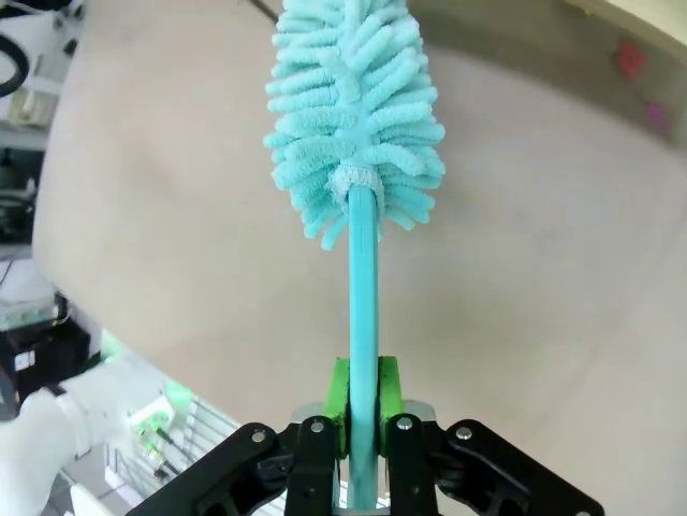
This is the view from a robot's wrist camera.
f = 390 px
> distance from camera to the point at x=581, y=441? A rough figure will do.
about 28 cm
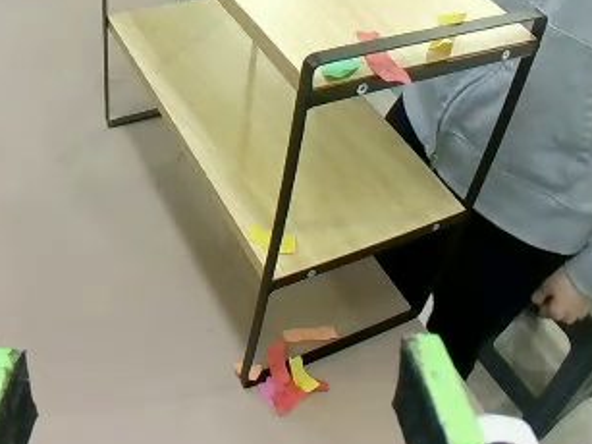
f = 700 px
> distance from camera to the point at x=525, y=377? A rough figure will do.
about 158 cm
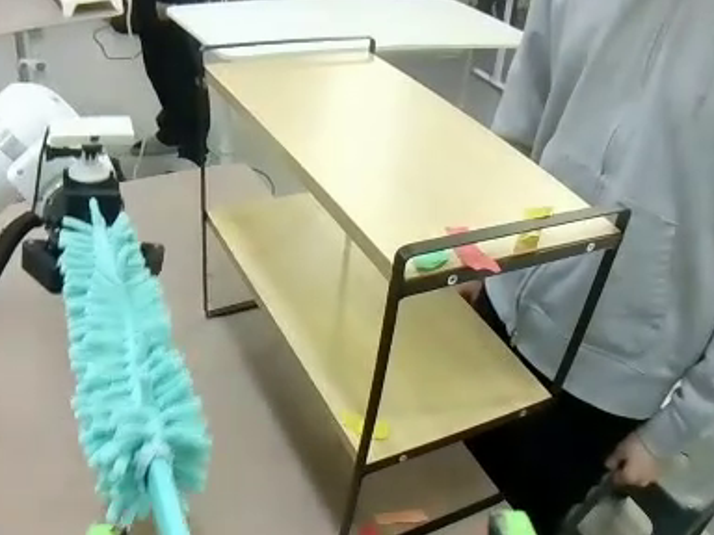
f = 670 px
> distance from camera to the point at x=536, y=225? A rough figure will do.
about 45 cm
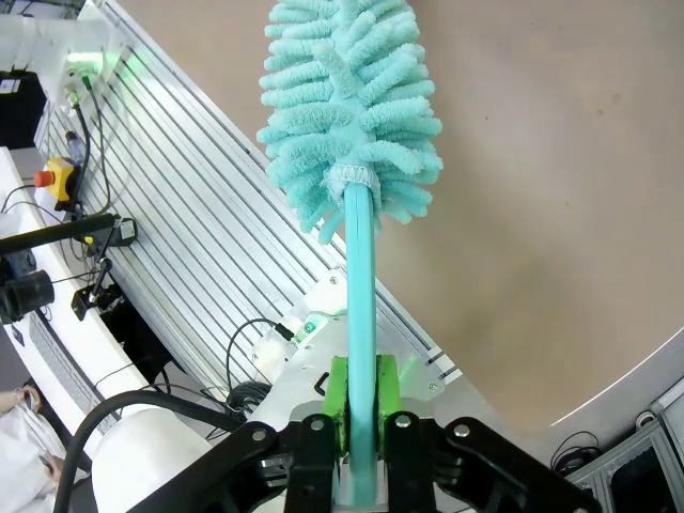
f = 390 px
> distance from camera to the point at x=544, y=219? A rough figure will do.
about 31 cm
